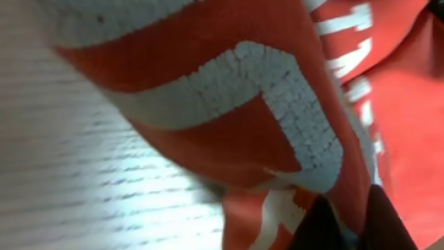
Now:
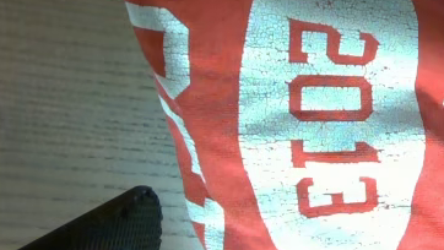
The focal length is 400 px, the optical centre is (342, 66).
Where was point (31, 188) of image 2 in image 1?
out of view
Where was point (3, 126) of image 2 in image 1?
out of view
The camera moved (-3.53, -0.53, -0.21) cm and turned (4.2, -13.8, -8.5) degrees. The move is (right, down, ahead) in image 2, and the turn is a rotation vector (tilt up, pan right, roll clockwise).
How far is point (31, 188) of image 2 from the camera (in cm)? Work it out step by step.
In image 1: out of view, so can't triangulate
Depth by eye ≈ 15.9 cm
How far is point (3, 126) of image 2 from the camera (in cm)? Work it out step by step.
In image 1: out of view, so can't triangulate
Depth by eye ≈ 15.2 cm
